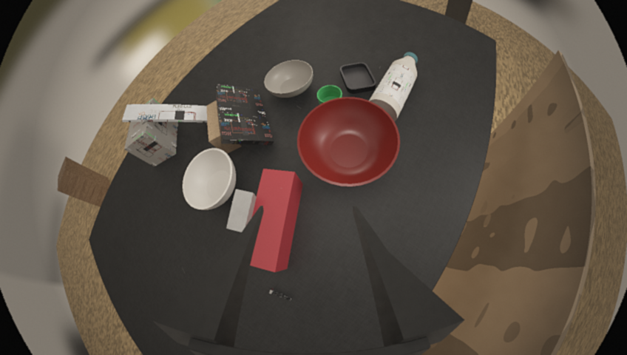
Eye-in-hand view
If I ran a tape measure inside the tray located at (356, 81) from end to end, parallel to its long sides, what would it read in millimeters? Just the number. 69
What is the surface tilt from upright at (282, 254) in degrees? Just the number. 0
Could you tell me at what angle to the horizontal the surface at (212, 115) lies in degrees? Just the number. 0
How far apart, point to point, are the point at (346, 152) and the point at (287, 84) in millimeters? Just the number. 201
